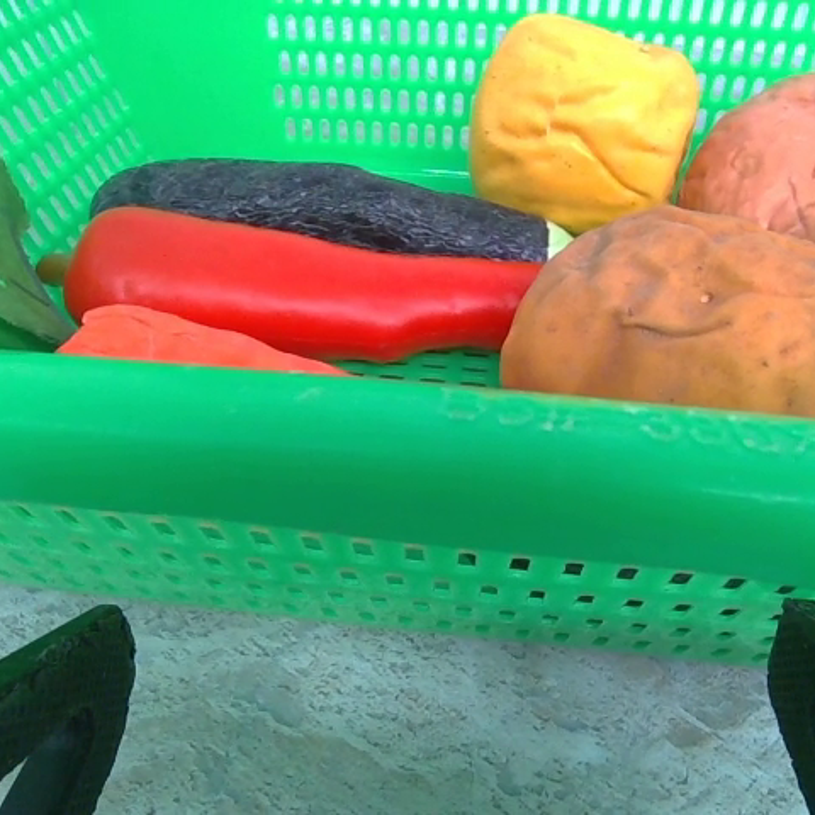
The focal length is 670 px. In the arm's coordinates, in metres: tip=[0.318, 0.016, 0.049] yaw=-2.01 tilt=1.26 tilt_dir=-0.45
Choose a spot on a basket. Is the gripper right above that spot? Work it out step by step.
Basket: at (411, 459)
Where the gripper would land: (443, 750)
Error right in the picture ≈ -0.007 m
Error up in the picture ≈ 0.010 m
Picture right, in the arm's axes = (cos(yaw), sin(yaw)) = (cos(-2.01), sin(-2.01)) = (-0.425, -0.905)
Picture up, in the arm's axes = (-sin(yaw), cos(yaw)) = (0.905, -0.425)
Move = error right · picture right + error up · picture up = -0.007 · (-0.425, -0.905) + 0.010 · (0.905, -0.425) = (0.012, 0.002) m
Goal = tip + move = (0.318, 0.016) + (0.012, 0.002) = (0.330, 0.018) m
Distance to move = √(0.012² + 0.002²) = 0.012 m
Lined up (within 0.02 m)? 0.012 < 0.02, so yes
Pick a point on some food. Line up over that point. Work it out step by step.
Food: at (326, 289)
Where the gripper would land: (443, 750)
Error right in the picture ≈ -0.032 m
Error up in the picture ≈ 0.106 m
Picture right, in the arm's axes = (cos(yaw), sin(yaw)) = (cos(-2.01), sin(-2.01)) = (-0.425, -0.905)
Picture up, in the arm's axes = (-sin(yaw), cos(yaw)) = (0.905, -0.425)
Move = error right · picture right + error up · picture up = -0.032 · (-0.425, -0.905) + 0.106 · (0.905, -0.425) = (0.110, -0.016) m
Goal = tip + move = (0.318, 0.016) + (0.110, -0.016) = (0.428, 0.000) m
Distance to move = √(0.110² + (-0.016)²) = 0.111 m
Lined up before the move (within 0.02 m)? 0.111 ≥ 0.02, so no
